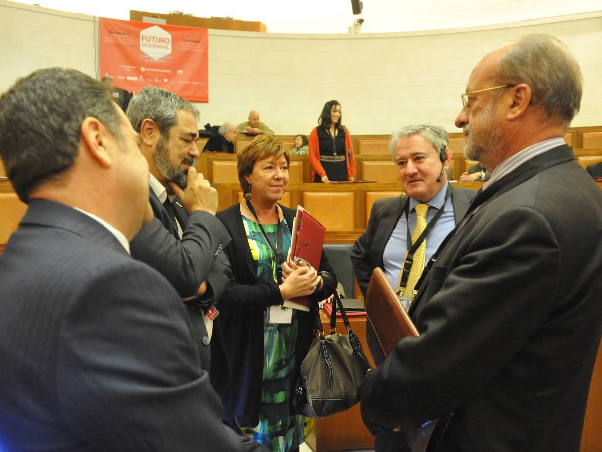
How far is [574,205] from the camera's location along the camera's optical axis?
87cm

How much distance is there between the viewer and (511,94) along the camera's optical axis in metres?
1.01

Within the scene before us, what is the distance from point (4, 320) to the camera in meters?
0.53

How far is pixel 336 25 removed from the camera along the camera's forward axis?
8630mm

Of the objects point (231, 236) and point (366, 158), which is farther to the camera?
point (366, 158)

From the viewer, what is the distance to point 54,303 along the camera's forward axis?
0.52 metres

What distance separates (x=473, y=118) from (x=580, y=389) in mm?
621

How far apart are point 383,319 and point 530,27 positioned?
26.2 feet

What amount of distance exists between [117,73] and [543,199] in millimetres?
7513

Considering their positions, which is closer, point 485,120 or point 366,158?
point 485,120

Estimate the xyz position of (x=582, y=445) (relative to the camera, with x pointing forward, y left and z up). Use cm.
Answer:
(205, -124, -97)

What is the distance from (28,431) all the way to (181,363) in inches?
7.4

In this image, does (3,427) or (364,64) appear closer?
(3,427)

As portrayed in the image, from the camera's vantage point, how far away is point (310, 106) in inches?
323

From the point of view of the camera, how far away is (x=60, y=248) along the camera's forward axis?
0.56 meters

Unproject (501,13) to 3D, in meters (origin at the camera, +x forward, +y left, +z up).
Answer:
(7.88, -3.41, 3.61)

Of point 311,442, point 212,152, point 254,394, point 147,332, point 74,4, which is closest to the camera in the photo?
point 147,332

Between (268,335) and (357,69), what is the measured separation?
283 inches

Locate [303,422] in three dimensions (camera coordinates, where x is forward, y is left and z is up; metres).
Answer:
(1.88, -0.01, -0.80)

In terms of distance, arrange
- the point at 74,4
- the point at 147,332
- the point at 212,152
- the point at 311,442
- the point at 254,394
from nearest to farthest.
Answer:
1. the point at 147,332
2. the point at 254,394
3. the point at 311,442
4. the point at 212,152
5. the point at 74,4

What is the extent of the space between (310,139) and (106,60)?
383 centimetres

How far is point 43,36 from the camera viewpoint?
23.3ft

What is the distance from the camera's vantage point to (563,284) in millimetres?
844
